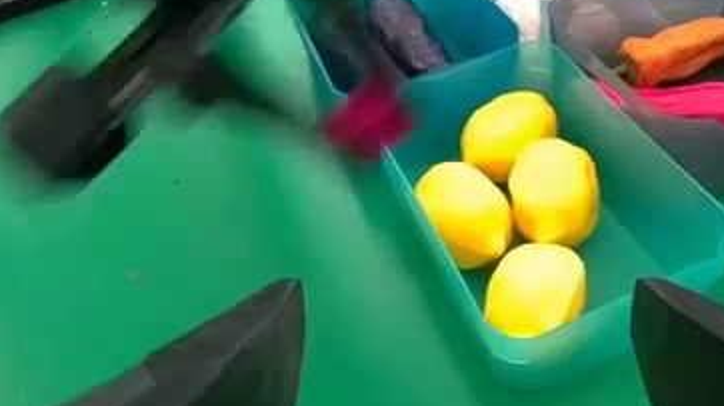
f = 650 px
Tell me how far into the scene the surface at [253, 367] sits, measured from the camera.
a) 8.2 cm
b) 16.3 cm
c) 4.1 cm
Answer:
a
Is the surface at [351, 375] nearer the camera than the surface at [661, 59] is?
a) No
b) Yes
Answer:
b
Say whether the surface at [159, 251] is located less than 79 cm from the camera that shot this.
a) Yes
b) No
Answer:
a
